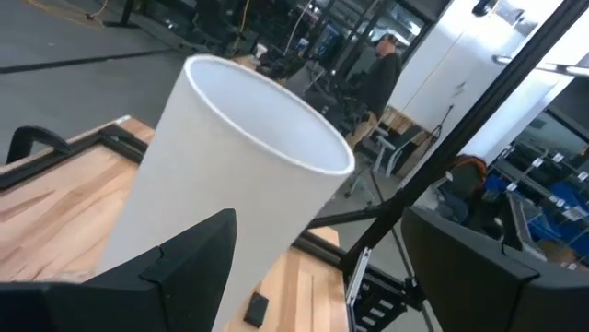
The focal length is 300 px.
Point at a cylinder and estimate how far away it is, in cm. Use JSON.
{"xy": [240, 175], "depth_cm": 18.8}
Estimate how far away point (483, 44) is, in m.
4.06
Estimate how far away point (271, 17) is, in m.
3.69
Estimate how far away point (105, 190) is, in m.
0.63
